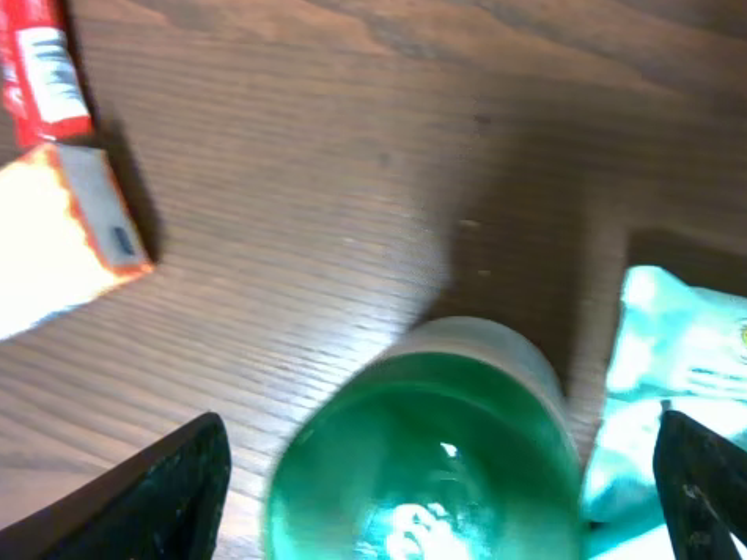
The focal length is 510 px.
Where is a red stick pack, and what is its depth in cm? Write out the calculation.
Pixel: (43, 98)
Edges: (3, 73), (68, 55)
Size in the image = sqrt((68 - 3)**2 + (73 - 55)**2) = 67 px
True size ~ 2.7 cm
Depth = focal length * true size / size in the image = 510 * 2.7 / 67 = 20.6 cm
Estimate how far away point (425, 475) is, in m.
0.093
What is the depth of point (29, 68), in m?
0.194
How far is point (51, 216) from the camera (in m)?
0.173
